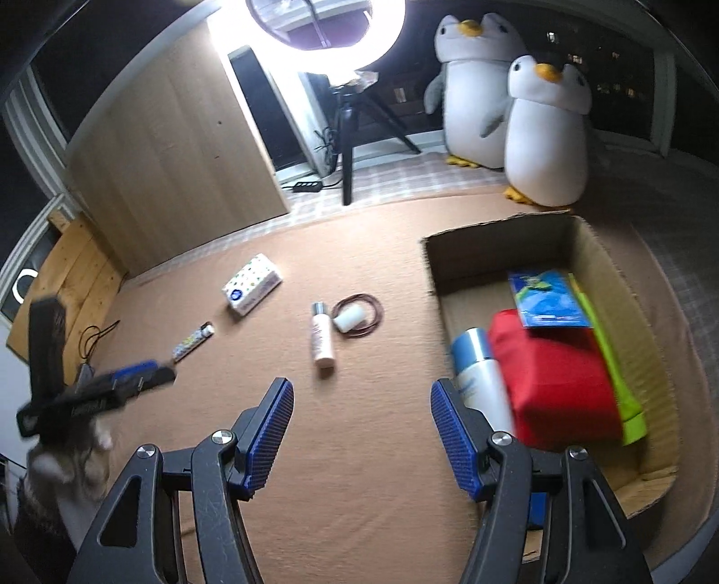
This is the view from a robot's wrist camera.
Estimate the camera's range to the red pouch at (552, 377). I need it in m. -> Roughly 0.144 meters.
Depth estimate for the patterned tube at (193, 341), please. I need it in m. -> Roughly 0.330 meters.
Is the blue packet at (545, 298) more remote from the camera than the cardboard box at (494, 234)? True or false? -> False.
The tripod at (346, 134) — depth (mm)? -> Roughly 355 millimeters.
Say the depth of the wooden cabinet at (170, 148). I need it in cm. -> Roughly 34.8 centimeters.
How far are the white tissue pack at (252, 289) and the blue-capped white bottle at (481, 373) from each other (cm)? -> Roughly 27.2 centimeters.
